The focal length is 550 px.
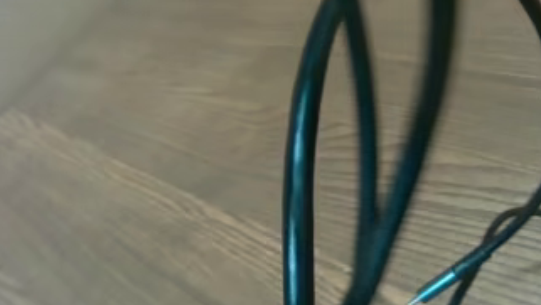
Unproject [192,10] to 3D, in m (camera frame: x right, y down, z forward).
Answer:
(-0.109, -0.202, 0.809)

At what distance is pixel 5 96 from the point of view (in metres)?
0.875

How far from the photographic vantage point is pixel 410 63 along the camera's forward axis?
51.6cm

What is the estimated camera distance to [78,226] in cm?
58.1

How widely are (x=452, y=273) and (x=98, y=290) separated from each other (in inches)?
12.50

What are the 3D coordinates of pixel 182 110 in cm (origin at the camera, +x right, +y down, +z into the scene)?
(-9.8, -4.7, 64.0)

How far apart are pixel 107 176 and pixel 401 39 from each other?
13.76 inches

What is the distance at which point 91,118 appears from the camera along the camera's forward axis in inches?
28.60

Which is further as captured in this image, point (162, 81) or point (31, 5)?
point (31, 5)

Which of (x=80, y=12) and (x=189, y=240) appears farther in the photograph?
(x=80, y=12)

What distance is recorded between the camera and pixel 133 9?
914 millimetres

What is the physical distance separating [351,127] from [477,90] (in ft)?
0.371

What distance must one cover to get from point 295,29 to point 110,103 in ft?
0.866

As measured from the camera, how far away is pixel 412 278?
1.192 feet

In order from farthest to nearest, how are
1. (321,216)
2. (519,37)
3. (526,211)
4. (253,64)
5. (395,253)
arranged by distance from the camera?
(253,64) > (519,37) > (321,216) > (395,253) > (526,211)

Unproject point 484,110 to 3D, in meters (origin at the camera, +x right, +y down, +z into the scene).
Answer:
(0.175, -0.034, 0.435)

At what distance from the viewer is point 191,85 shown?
0.671 m

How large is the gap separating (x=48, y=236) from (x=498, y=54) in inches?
19.05

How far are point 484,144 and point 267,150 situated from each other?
0.202 metres

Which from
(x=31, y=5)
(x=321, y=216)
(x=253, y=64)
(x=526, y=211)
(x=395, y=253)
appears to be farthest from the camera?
(x=31, y=5)

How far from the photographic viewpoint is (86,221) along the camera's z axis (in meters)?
0.580

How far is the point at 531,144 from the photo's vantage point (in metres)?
0.392

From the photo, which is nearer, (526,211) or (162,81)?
(526,211)
